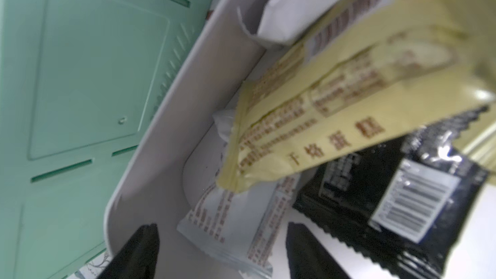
how far left-right is the black packet at (x=395, y=226) relative to the hand
Round it. Answer in a sentence.
The side-to-side move that centers the gripper on the black packet at (x=395, y=226) is 6 cm to the right.
What's the depth to the black packet at (x=395, y=226)? Round it. Answer in a sentence.
From where the picture was taken, the black packet at (x=395, y=226) is about 8 cm away.
